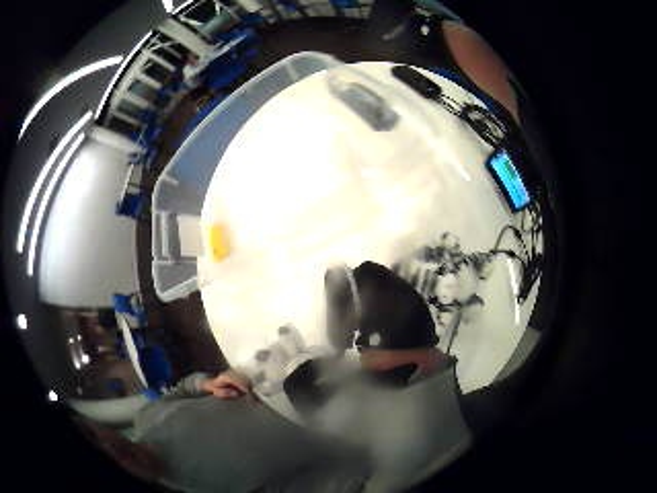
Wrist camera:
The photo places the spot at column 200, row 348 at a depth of 160 centimetres.
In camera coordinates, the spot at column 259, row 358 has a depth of 24 centimetres.
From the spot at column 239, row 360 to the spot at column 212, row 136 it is 53 centimetres.
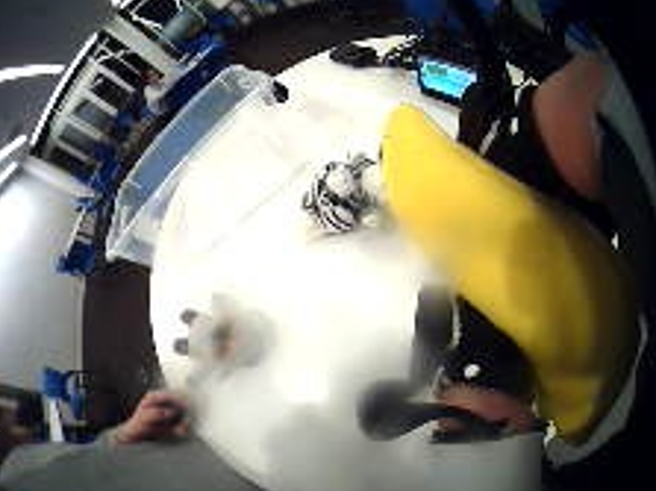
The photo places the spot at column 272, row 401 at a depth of 27 centimetres.
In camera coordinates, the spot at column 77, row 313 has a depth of 236 centimetres.
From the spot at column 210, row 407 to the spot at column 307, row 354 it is 21 centimetres.
